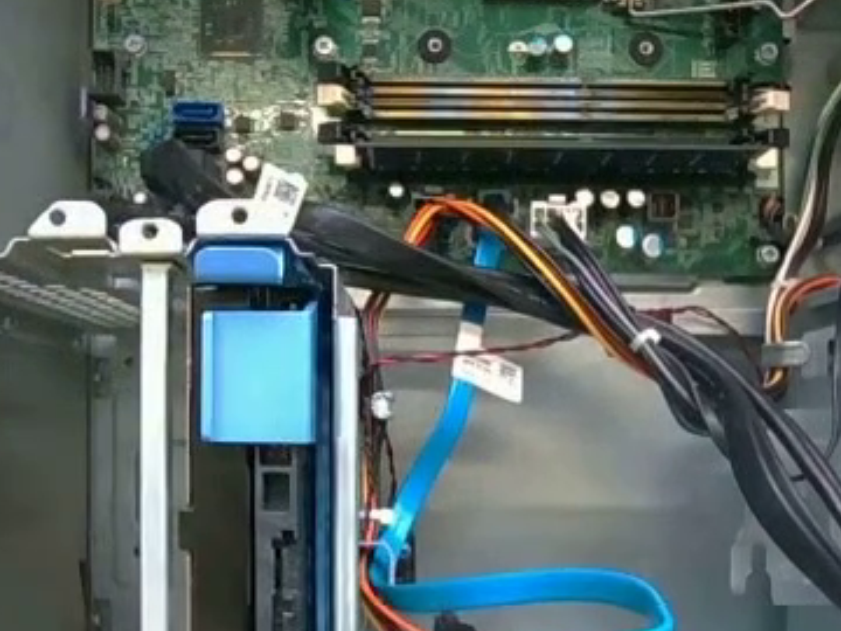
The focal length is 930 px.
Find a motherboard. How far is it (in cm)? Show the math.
Position in the image: (395, 31)
Endpoints: (94, 70), (783, 70)
Size in pixels = 783 − 94 = 689 px
Real size ≈ 24.1 cm
Distance = focal length × real size ÷ size in pixels = 930 × 24.1 ÷ 689 = 32.5 cm
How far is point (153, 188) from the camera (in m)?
0.300
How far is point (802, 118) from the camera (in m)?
0.336
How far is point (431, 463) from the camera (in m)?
0.272
